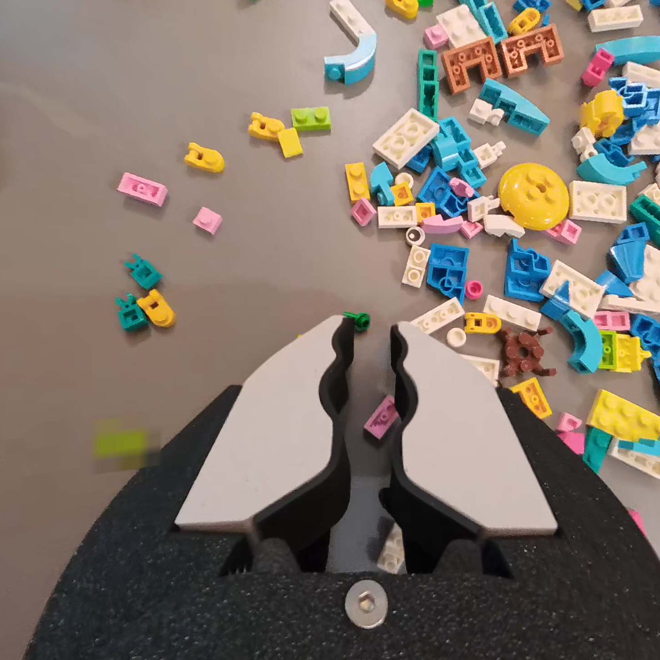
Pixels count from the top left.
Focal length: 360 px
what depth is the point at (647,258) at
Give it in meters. Maybe 0.144 meters.
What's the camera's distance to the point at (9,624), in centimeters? The camera is 13.6 centimeters from the point at (9,624).
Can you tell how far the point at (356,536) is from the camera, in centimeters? Depth: 13.5 centimeters.
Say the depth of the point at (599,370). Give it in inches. The point at (599,370) sits about 5.6 inches away.
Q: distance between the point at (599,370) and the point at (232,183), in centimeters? I get 17.3 centimeters.
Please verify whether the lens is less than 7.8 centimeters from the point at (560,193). no
